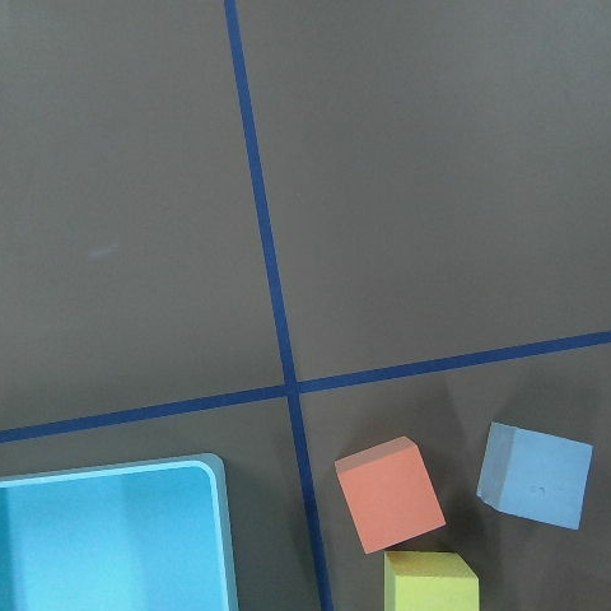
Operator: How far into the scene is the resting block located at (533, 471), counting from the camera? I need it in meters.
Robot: 0.428 m.
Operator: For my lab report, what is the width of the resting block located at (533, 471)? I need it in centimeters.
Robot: 7.6 cm.
